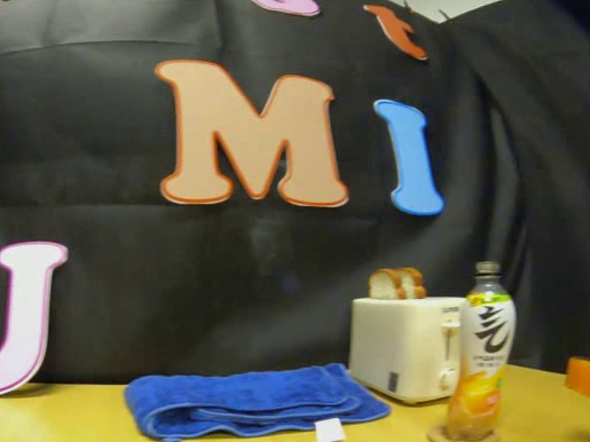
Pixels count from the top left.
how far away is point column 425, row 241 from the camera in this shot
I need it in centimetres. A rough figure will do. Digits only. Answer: 79
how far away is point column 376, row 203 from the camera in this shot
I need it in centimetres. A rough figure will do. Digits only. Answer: 75
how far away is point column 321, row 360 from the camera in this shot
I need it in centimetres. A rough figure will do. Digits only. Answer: 64
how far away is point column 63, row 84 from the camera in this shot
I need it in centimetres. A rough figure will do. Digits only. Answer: 53
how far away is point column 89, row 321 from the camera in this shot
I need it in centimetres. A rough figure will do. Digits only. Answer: 50
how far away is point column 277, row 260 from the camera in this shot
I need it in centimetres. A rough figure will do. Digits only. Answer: 64
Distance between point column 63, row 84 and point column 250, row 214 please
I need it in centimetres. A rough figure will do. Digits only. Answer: 43
